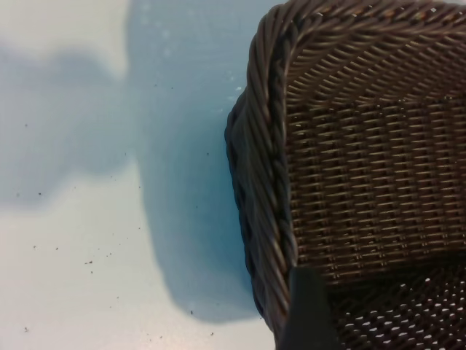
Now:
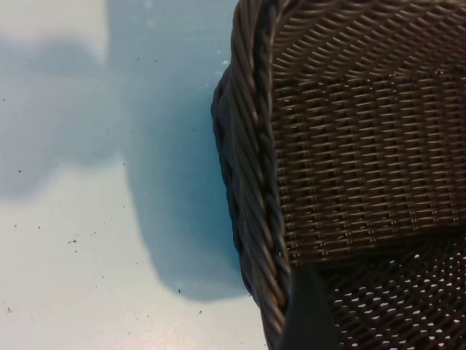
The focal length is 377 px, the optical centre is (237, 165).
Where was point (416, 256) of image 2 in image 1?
[427, 279]
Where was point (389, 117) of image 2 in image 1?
[399, 141]
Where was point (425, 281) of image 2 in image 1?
[436, 305]
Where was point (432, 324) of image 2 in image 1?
[443, 348]
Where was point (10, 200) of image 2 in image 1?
[31, 221]
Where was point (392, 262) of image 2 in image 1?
[402, 285]
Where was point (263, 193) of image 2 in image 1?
[277, 218]
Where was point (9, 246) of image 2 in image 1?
[29, 267]
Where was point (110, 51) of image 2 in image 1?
[129, 78]
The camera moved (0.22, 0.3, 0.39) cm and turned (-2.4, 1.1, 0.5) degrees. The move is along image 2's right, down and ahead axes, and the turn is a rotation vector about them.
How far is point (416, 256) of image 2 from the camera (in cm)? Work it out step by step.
In image 1: (427, 279)
Lens distortion: small
With the camera's turn undone = (427, 279) rotated by (2.4, -1.1, -0.5) degrees = (417, 259)
Shift in y = 259 - 256 = 3 px, too small to triangulate
Estimated depth ~ 16.9 cm
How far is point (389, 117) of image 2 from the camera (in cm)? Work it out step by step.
In image 1: (399, 141)
Lens distortion: small
With the camera's turn undone = (399, 141) rotated by (2.4, -1.1, -0.5) degrees = (391, 124)
Shift in y = 124 - 117 = 7 px, too small to triangulate
Estimated depth ~ 17.2 cm
